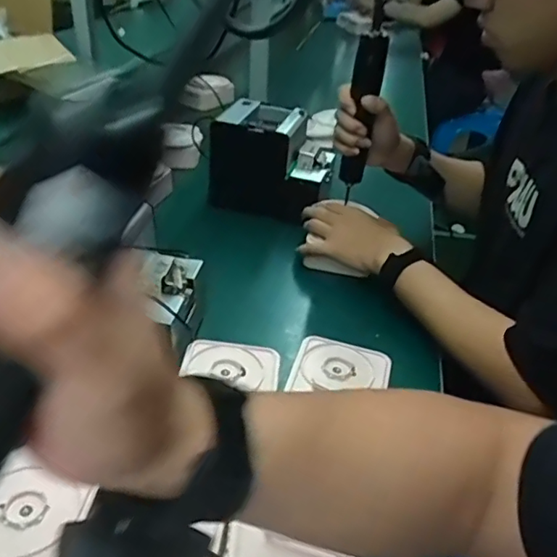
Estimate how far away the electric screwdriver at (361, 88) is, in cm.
74.3
